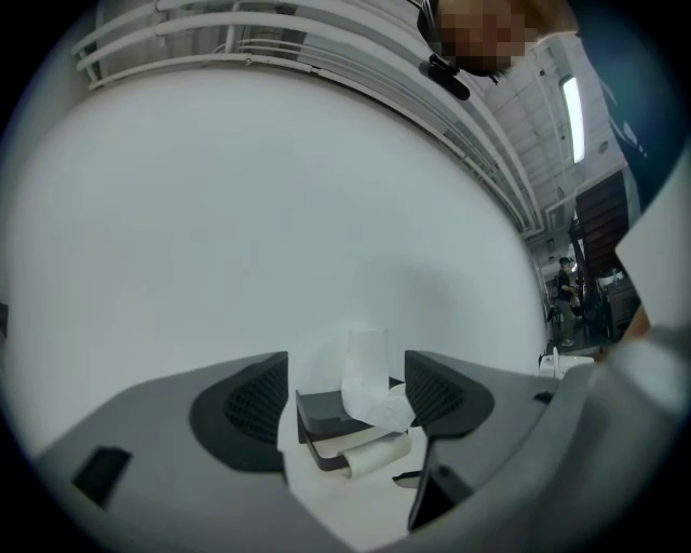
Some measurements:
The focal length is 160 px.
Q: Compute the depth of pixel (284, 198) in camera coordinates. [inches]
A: 11.6
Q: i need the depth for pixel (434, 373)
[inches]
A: 2.3
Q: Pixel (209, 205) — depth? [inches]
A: 8.9
